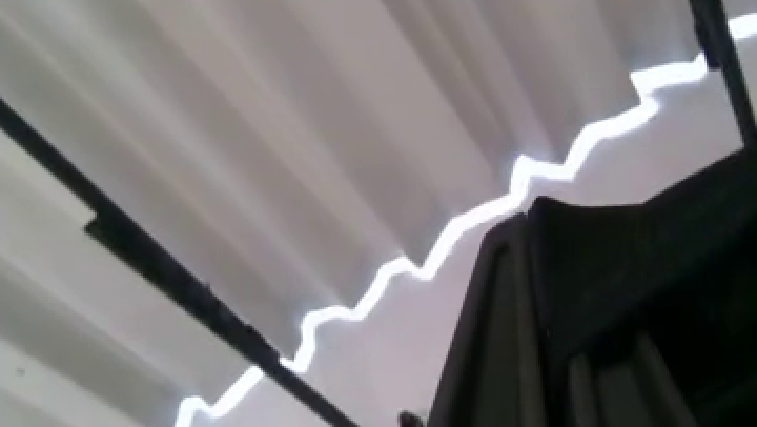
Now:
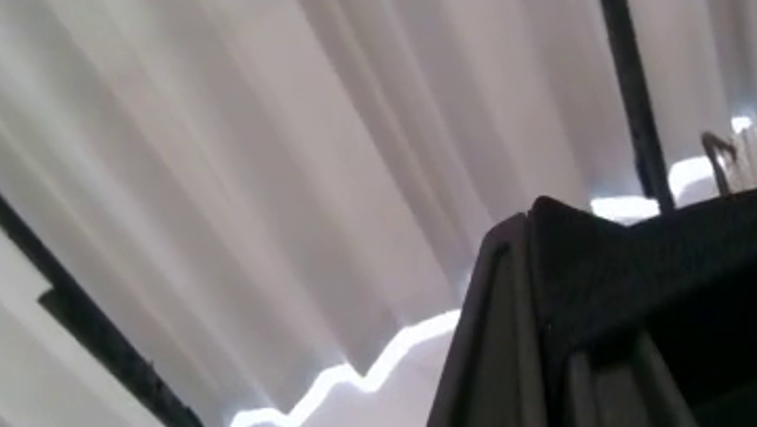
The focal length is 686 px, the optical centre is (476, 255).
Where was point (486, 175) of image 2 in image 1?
[535, 54]
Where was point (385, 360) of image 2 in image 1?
[439, 249]
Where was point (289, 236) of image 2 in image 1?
[336, 135]
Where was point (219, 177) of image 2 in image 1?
[259, 80]
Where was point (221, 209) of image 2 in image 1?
[265, 113]
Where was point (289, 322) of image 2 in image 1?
[346, 223]
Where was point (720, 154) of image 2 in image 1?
out of view
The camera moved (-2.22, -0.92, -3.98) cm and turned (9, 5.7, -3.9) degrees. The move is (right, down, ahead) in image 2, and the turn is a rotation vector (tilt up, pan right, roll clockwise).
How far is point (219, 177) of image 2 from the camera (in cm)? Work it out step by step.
Same point in image 1: (259, 80)
Lens distortion: small
Without the rotation = (259, 80) rotated by (-9, -5.7, 3.9) degrees = (198, 170)
Parallax in x = 198 - 219 = -21 px
Pixels from centre = 198 - 476 = -278 px
Depth = (focal length × move right - pixels from centre × move ahead) / parallax = (686 × (-2.22) - (-278) × (-3.98)) / (-21) = (-1522.92 - 1106.44) / (-21) = -2629.36 / (-21) = 125.2 cm
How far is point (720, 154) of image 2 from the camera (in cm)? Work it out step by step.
Same point in image 1: out of view, so can't triangulate
Estimated depth ≈ 99.7 cm
